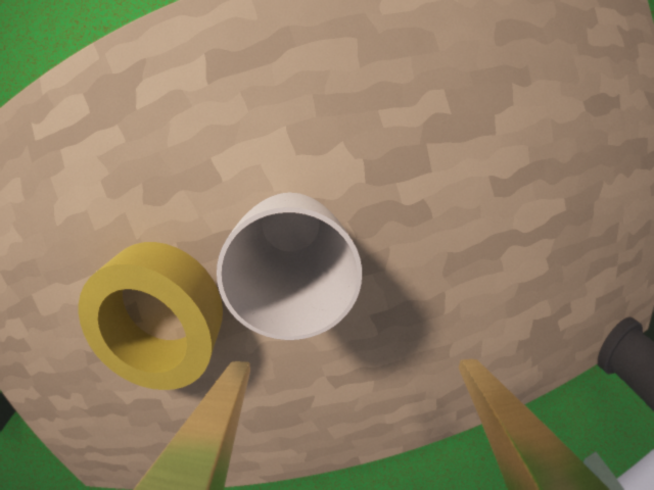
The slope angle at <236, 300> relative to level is 89°.
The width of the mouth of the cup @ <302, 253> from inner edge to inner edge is 6.6 cm.
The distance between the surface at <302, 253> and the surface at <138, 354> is 16.6 cm.
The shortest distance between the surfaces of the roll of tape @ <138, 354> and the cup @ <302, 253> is 4.7 cm.
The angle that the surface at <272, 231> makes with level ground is 0°.
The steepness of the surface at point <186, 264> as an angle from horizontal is 90°.
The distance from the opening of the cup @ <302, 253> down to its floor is 9.7 cm.
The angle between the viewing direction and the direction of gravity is 20°.
